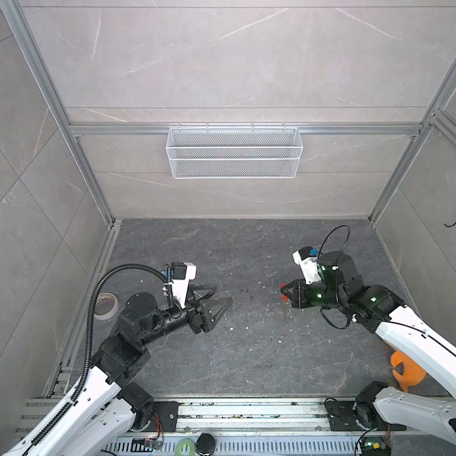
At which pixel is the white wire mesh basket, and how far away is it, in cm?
(269, 156), 89.7 cm
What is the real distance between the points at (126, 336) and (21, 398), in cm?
49.3
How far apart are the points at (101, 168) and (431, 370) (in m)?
1.15
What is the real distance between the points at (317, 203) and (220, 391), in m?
0.82
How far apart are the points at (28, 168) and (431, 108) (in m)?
1.22
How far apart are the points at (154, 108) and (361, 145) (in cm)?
72.9
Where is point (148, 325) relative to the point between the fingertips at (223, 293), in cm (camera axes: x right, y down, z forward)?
-13.9, 3.6, -12.7
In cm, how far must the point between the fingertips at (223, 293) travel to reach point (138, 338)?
21.1
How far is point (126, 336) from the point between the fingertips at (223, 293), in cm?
22.4
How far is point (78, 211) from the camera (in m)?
1.02
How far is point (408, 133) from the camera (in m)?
0.95
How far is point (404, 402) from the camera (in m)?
0.58
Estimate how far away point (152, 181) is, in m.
1.11
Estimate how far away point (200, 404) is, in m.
0.78
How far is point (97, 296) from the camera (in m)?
0.49
